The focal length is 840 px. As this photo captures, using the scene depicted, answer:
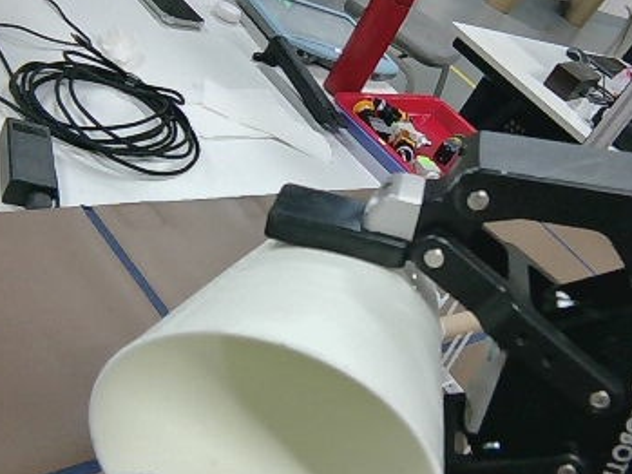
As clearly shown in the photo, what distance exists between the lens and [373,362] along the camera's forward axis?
19.5cm

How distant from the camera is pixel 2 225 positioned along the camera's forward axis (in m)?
0.67

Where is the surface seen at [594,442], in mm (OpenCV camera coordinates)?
(79, 58, 238)

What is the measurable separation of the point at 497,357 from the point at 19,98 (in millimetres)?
814

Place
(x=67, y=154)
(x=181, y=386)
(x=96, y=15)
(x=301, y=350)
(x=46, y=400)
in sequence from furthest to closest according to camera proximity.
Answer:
(x=96, y=15) > (x=67, y=154) > (x=46, y=400) > (x=181, y=386) > (x=301, y=350)

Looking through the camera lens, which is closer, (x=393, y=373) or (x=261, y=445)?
(x=393, y=373)

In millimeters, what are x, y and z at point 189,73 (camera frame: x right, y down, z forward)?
(-182, -236, 1208)

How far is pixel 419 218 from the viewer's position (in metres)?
0.23

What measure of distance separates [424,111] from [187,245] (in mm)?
819

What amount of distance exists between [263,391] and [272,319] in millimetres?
53

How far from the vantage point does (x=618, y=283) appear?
0.23 metres

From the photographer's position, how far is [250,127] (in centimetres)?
117.3

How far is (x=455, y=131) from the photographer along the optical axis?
1498mm

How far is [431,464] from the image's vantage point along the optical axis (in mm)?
205

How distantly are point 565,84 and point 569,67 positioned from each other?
0.07 m

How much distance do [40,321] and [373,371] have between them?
1.561ft

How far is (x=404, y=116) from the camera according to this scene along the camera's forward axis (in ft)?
4.49

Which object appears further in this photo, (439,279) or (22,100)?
(22,100)

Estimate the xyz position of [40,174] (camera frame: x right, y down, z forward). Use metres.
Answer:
(-0.265, -0.061, 0.821)

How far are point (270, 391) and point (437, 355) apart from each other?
0.160 ft

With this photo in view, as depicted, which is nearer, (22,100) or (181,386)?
(181,386)

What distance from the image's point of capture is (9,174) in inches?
31.70

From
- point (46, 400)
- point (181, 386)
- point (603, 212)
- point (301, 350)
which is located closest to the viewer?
point (301, 350)
